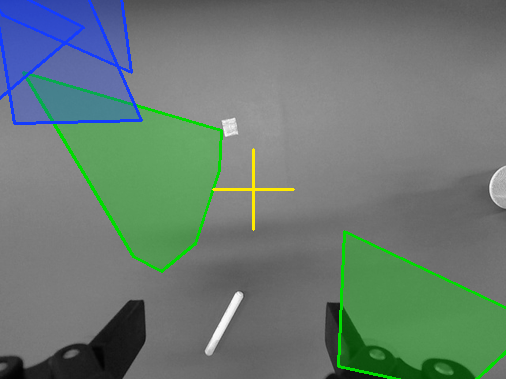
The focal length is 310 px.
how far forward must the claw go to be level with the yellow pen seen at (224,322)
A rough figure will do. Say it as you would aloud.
thirty-eight centimetres

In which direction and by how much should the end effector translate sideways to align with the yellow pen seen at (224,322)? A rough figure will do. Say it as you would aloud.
five centimetres to the left

